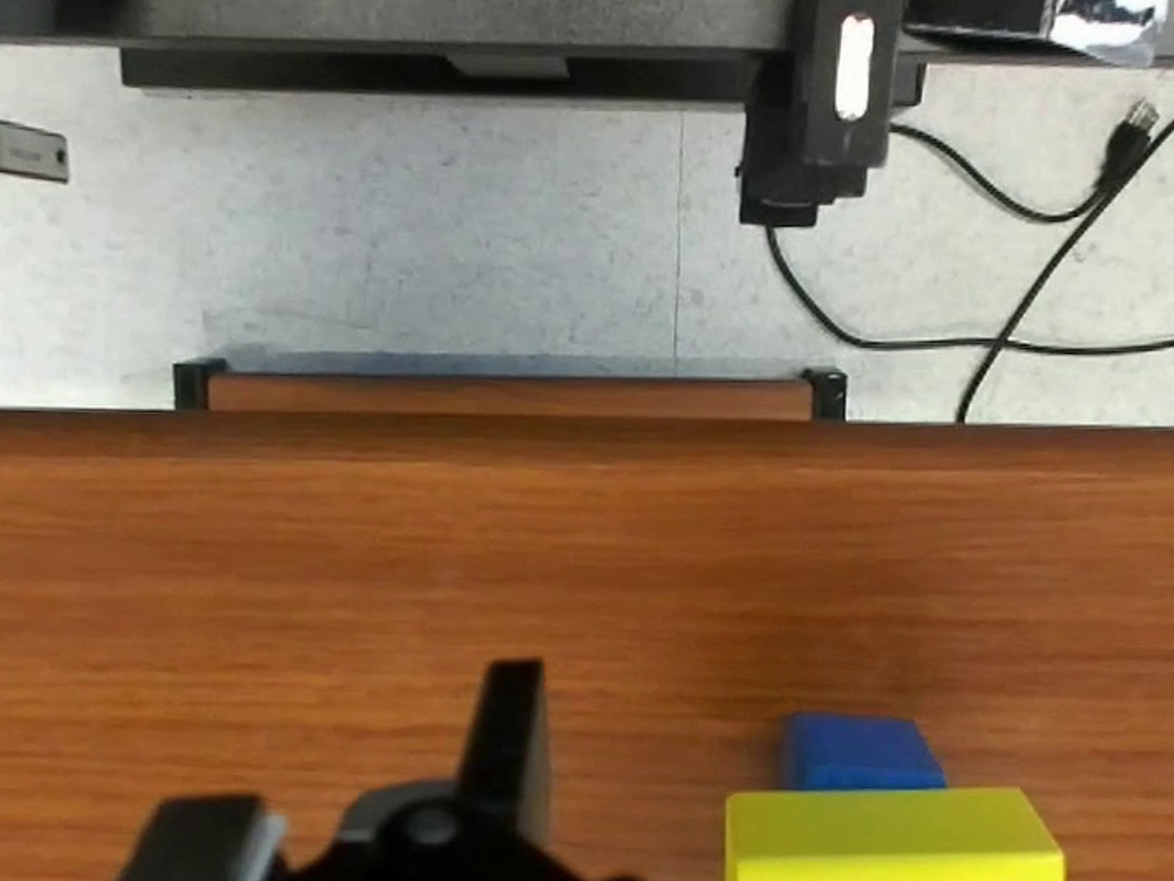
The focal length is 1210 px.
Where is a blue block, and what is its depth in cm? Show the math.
Position in the image: (861, 754)
Edge pixels: (782, 751), (933, 751)
Size in the image = 933 − 782 = 151 px
Physical size ≈ 3.3 cm
Depth = focal length × physical size ÷ size in the image = 1210 × 3.3 ÷ 151 = 26.4 cm
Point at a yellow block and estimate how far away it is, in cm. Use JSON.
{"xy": [896, 880], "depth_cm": 21.0}
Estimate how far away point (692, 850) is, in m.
0.288
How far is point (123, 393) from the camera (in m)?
1.017
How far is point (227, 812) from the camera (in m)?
0.112
